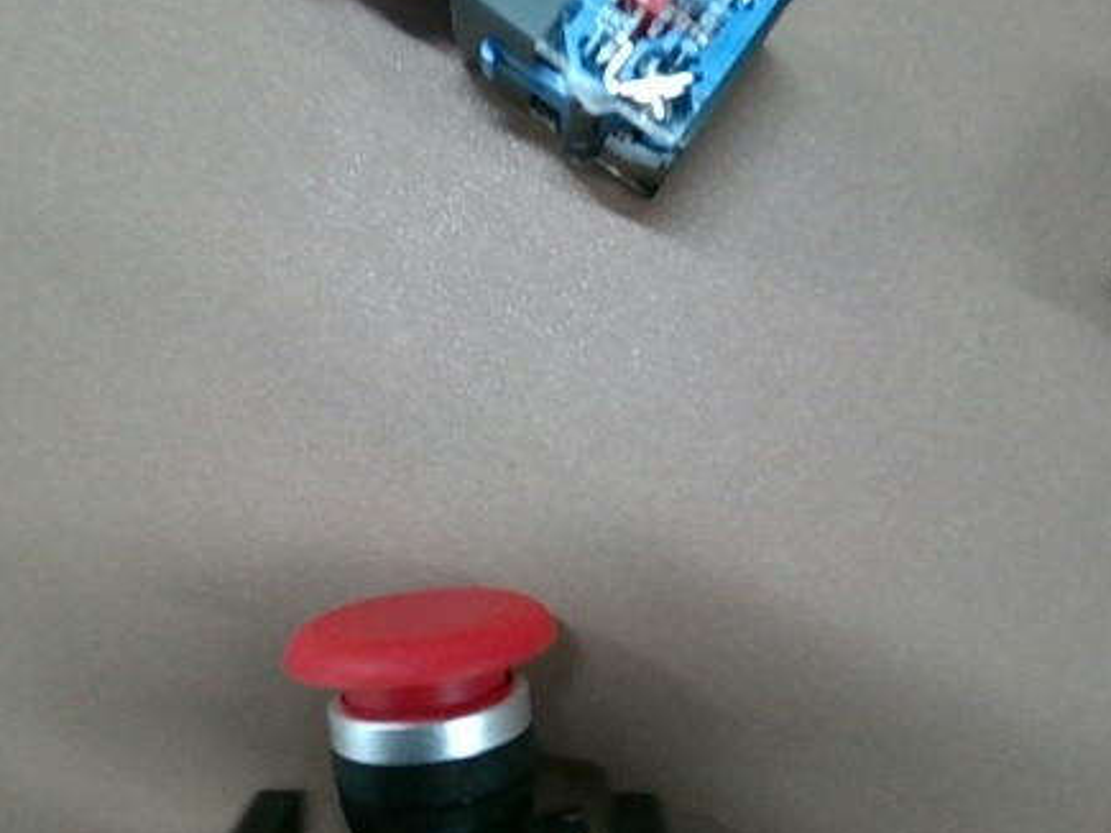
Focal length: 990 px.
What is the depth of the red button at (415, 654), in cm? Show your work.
Physical span ≈ 3.5 cm
Edges: (287, 654), (537, 654)
Apparent span = 537 - 287 = 250 px
Distance = focal length * physical span / apparent span = 990 * 3.5 / 250 = 13.9 cm
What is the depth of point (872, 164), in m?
0.156
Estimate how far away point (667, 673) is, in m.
0.159
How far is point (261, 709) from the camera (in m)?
0.161
